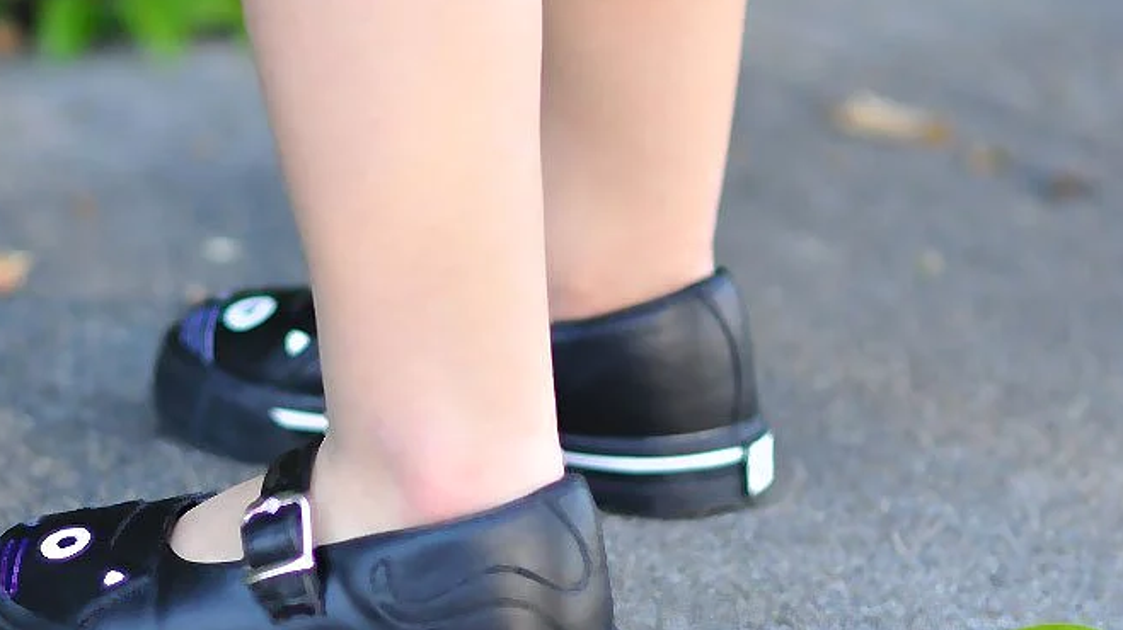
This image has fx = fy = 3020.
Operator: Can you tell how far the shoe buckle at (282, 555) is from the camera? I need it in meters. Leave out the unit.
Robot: 0.684
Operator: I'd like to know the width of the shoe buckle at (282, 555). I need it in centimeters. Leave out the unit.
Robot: 1.6
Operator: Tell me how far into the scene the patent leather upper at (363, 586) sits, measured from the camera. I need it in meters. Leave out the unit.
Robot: 0.681
